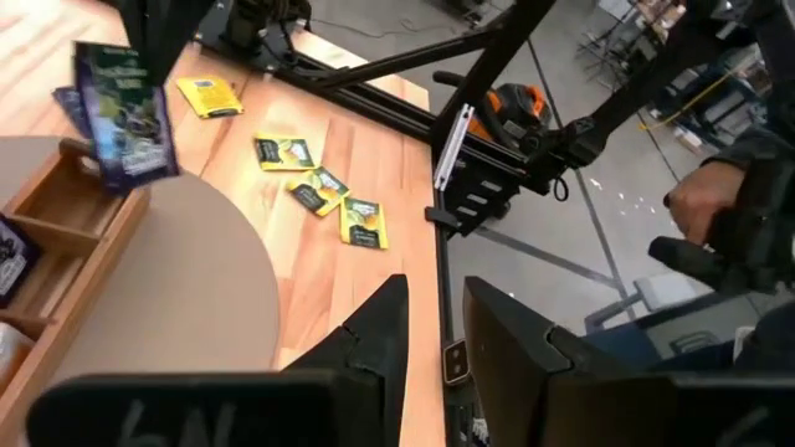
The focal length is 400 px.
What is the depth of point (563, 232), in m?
2.428
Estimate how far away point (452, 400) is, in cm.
46.7
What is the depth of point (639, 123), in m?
4.552
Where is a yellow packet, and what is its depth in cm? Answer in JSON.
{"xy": [208, 92], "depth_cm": 56.1}
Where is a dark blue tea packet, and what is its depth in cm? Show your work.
Position in the image: (126, 107)
Edges: (107, 45), (146, 183)
Size in the image = √((146 - 107)² + (183 - 45)²) = 143 px
True size ≈ 7.1 cm
Distance = focal length · true size / size in the image = 400 · 7.1 / 143 = 19.9 cm
